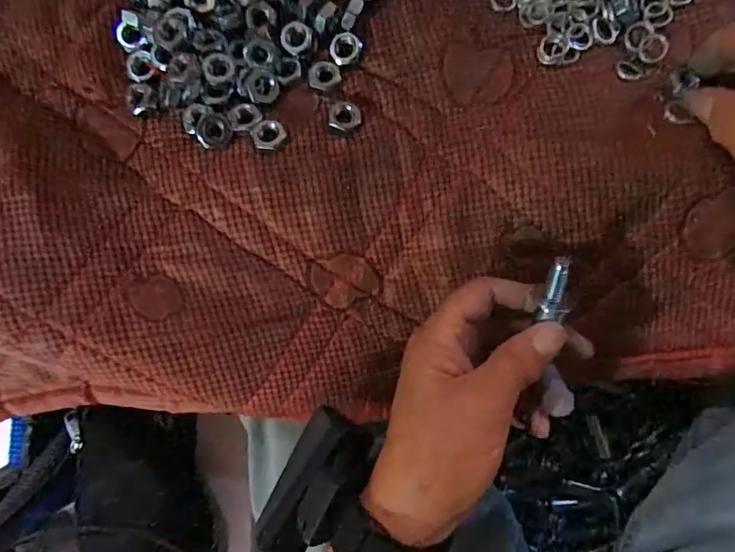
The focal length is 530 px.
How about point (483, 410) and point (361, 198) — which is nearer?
point (483, 410)

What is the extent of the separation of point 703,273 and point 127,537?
472mm

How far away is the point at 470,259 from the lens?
275 millimetres

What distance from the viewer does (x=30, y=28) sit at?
11.29 inches

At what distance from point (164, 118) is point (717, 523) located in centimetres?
39.8

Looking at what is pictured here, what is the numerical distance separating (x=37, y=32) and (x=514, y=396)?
12.10 inches

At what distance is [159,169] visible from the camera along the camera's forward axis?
274 mm

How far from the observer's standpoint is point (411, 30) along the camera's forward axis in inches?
10.70

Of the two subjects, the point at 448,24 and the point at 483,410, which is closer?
the point at 483,410

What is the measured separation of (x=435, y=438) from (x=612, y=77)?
195 mm

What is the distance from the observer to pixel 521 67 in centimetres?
26.4

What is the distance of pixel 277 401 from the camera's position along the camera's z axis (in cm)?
28.8

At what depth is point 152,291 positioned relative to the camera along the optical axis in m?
0.264

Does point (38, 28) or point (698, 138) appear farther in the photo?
point (38, 28)

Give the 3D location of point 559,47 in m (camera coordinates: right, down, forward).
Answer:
(0.097, -0.115, 0.262)

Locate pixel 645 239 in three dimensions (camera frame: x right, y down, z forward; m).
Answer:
(0.140, -0.018, 0.261)

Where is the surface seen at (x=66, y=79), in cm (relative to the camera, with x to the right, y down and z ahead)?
(-15.9, -10.4, 28.6)

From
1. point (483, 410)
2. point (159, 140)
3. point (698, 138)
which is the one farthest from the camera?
point (159, 140)

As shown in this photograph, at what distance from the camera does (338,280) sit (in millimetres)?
285

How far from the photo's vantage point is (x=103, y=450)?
468 mm

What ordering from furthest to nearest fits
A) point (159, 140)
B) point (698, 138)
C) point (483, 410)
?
point (159, 140) → point (698, 138) → point (483, 410)

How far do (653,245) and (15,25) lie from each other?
35.3 centimetres

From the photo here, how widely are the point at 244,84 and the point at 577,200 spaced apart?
17.9 centimetres
